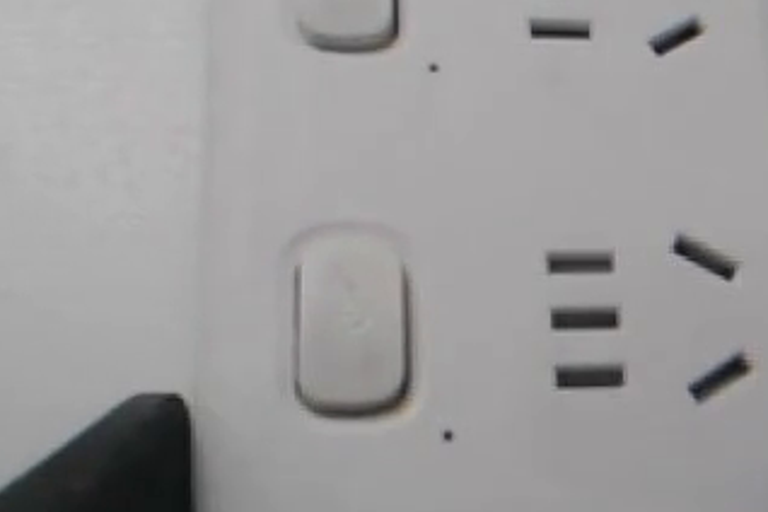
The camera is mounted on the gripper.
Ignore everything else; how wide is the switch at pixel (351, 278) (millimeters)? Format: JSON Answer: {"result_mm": 11}
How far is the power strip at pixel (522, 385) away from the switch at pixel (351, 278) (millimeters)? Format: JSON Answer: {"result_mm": 21}
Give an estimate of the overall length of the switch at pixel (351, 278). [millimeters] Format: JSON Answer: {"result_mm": 19}
